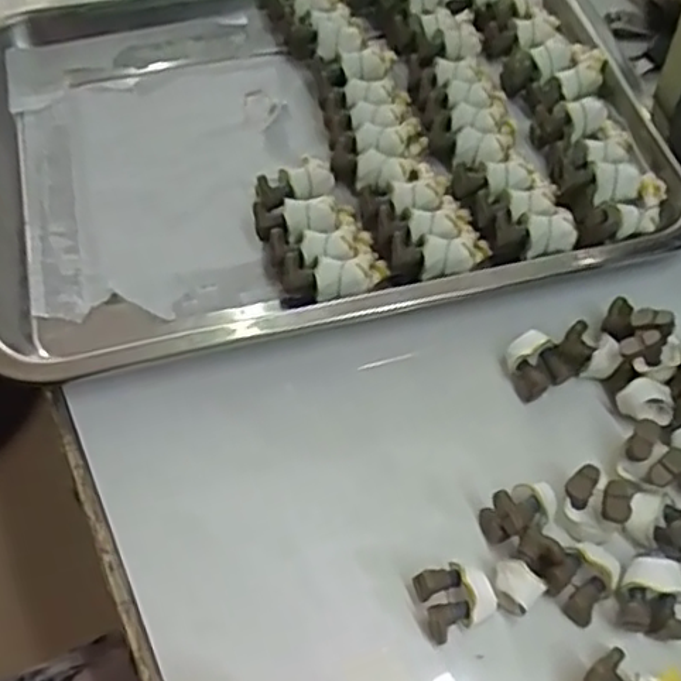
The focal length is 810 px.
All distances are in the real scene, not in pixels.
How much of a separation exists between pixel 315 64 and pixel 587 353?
232mm

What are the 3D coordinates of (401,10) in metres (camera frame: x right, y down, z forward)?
(0.036, -0.190, 0.483)

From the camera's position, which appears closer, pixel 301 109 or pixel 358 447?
pixel 358 447

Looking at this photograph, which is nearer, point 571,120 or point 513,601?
point 513,601

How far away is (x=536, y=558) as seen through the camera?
0.955 feet

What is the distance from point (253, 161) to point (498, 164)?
0.13 m

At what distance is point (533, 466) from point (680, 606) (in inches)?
3.10

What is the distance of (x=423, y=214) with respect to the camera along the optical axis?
38.9 centimetres

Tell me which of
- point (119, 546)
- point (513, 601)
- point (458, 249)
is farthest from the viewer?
point (458, 249)

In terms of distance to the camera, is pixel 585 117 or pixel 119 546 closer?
pixel 119 546

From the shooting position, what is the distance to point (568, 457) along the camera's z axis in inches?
13.19

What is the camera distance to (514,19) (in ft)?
1.56

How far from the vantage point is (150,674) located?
0.982 feet

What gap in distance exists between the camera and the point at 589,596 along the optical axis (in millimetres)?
288

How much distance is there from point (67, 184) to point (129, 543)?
210mm

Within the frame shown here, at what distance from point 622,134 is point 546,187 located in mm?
57

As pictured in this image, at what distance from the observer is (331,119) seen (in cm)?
43.0

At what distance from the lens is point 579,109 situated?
0.43m

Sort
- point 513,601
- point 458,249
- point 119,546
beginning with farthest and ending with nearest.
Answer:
point 458,249 → point 119,546 → point 513,601

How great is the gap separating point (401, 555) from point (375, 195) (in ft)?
0.59

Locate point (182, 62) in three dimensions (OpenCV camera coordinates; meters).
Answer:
(-0.093, -0.165, 0.502)

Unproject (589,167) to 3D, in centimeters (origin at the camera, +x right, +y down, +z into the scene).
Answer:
(12.3, -8.5, 39.8)

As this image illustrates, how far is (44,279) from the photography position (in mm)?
406
